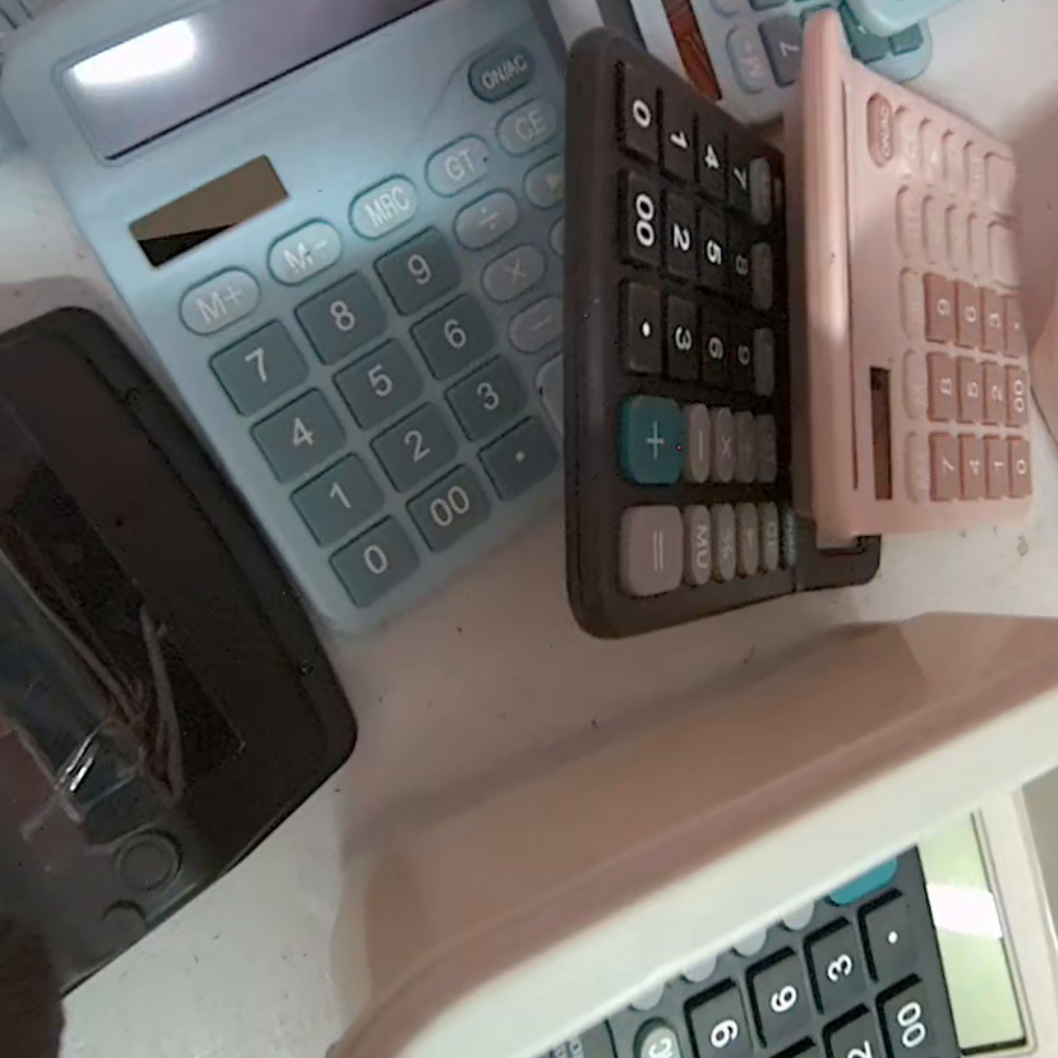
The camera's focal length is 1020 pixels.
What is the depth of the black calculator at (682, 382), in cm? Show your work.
True size ≈ 12.2 cm
Edge pixels: (604, 31), (733, 607)
Size in pixels = √((733 − 604)² + (607 − 31)²) = 590 px
Distance from the camera = focal length × true size ÷ size in pixels = 1020 × 12.2 ÷ 590 = 21.1 cm
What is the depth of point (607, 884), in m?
0.134
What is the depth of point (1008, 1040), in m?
0.280
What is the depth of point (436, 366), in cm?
25.0
